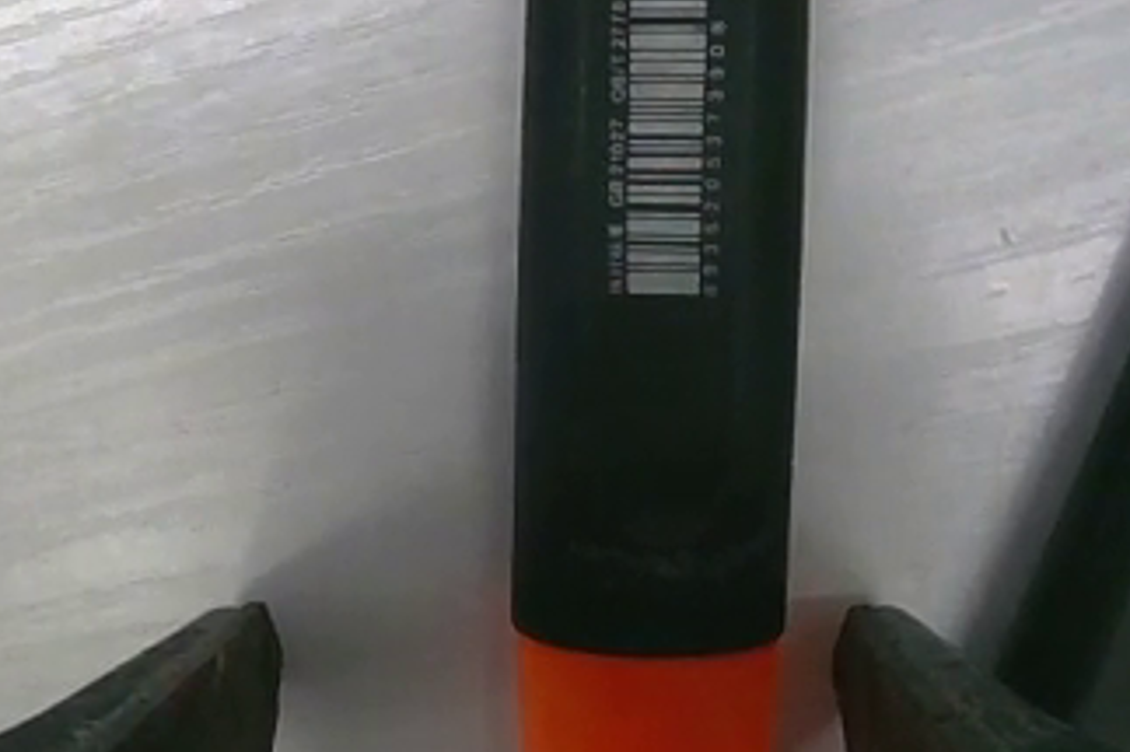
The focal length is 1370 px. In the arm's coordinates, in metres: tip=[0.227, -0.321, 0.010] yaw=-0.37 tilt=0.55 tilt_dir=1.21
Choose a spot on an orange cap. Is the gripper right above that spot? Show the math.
Orange cap: pixel (645, 746)
Going straight down, the gripper lands at: (557, 633)
Error right in the image ≈ 0.010 m
Error up in the image ≈ -0.006 m
Image right, in the arm's axes = (cos(yaw), sin(yaw)) = (cos(-0.37), sin(-0.37)) = (0.932, -0.362)
Image up, in the arm's axes = (-sin(yaw), cos(yaw)) = (0.362, 0.932)
Move = error right × image right + error up × image up = 0.010 × (0.932, -0.362) + (-0.006) × (0.362, 0.932) = (0.007, -0.009) m
Goal = tip + move = (0.227, -0.321) + (0.007, -0.009) = (0.234, -0.330) m
Distance to move = √(0.007² + (-0.009)²) = 0.011 m
Lined up (within 0.02 m)? 0.011 < 0.02, so yes
